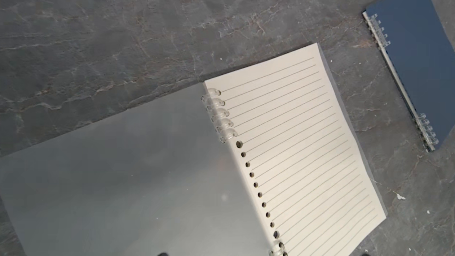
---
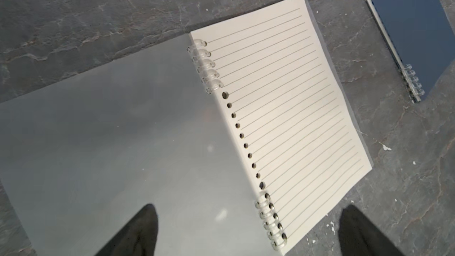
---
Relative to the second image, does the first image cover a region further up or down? Up
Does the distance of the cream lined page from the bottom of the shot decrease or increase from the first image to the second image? Increase
